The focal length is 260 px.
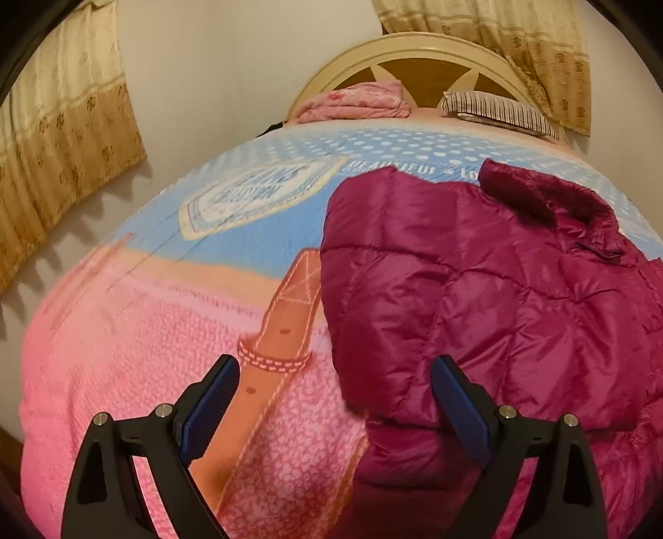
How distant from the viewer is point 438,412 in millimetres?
104

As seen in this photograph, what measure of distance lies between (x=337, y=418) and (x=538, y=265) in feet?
0.726

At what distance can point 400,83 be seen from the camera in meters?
1.125

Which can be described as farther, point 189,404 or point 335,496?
point 335,496

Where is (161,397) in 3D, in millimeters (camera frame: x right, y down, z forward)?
(-138, 90, 155)

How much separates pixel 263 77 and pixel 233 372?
6.747ft

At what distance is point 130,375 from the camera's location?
0.551 ft

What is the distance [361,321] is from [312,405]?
2.65 inches

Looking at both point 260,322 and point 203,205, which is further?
point 203,205

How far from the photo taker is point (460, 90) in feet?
3.381

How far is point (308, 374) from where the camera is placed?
0.556ft

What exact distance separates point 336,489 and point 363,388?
0.212ft

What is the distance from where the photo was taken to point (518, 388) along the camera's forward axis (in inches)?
4.38

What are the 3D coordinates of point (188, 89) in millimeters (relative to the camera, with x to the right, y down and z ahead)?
(-986, -1326, 1126)

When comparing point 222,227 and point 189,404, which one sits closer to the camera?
point 189,404

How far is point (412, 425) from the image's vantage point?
109 mm

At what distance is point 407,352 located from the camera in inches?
4.85
